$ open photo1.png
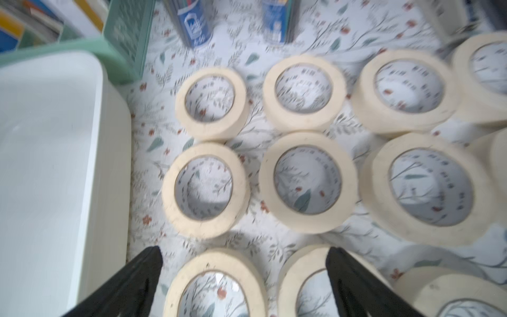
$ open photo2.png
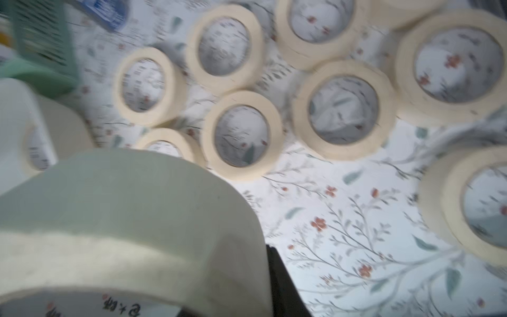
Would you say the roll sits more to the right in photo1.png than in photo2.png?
yes
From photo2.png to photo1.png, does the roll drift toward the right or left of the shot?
right
